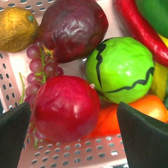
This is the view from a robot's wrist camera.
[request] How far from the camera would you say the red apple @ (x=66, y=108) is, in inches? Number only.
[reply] 5.3
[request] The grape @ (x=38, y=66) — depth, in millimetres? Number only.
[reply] 206
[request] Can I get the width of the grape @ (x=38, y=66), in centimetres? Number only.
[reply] 1.7
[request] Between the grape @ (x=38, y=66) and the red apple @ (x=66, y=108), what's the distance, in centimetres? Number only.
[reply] 9.4
